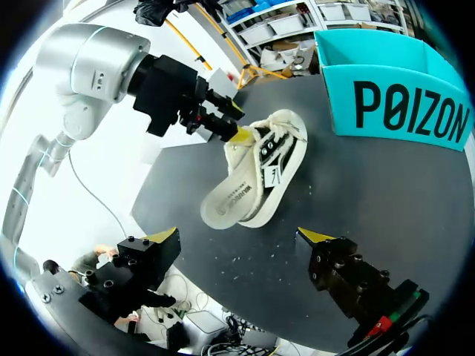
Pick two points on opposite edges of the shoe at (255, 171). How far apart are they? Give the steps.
Actual size ≈ 12.2 cm
Edge pixels: (224, 155), (285, 187)
Size in pixels = √((285 − 224)² + (187 − 155)²) = 69 px
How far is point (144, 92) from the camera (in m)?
0.143
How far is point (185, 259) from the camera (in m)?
0.327
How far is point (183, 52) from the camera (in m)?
1.420
